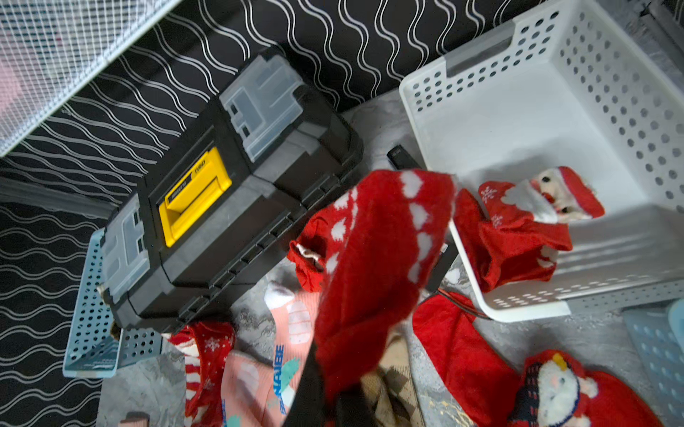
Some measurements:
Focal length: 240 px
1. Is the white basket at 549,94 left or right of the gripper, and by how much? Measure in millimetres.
291 millimetres to the right or so.
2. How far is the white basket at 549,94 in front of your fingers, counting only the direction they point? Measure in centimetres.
The white basket at 549,94 is 29.4 centimetres ahead.
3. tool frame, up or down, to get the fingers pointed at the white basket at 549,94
Move up.
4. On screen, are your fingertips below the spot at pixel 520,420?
No.
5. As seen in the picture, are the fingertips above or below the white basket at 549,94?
In the picture, the fingertips are below the white basket at 549,94.
